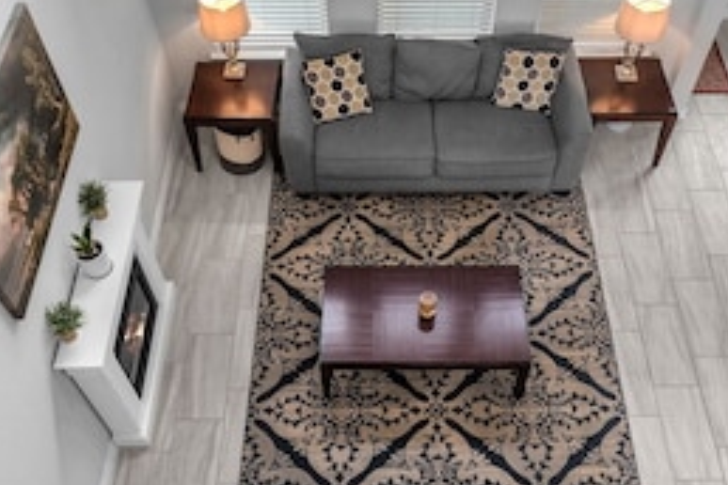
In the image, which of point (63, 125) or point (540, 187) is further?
point (540, 187)

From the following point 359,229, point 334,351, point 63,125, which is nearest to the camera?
point 63,125

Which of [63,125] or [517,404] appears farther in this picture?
[517,404]

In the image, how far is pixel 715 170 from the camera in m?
5.88

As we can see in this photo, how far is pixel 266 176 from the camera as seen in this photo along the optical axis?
5.88 metres

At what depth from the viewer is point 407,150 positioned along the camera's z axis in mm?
5436

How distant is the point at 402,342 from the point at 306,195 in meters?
1.53

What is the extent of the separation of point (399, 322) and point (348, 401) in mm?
553

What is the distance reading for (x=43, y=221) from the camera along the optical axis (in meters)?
3.51

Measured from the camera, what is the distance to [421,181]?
5561 mm

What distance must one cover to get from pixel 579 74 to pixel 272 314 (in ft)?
8.33

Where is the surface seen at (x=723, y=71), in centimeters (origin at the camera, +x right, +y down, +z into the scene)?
(274, -131, 650)

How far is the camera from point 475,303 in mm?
4764

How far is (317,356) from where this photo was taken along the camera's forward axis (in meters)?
4.97

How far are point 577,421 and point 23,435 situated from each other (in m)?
2.84

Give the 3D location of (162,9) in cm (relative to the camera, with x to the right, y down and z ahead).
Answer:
(-136, -158, 570)

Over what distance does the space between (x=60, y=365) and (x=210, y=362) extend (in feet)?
4.34

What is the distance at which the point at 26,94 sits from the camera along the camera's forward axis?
3.42 m

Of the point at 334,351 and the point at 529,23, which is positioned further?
the point at 529,23

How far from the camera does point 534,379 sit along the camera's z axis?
494cm

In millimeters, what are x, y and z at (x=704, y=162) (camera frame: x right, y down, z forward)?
(2350, -569, 5931)

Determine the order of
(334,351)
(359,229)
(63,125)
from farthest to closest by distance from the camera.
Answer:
1. (359,229)
2. (334,351)
3. (63,125)

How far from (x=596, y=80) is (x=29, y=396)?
403 cm
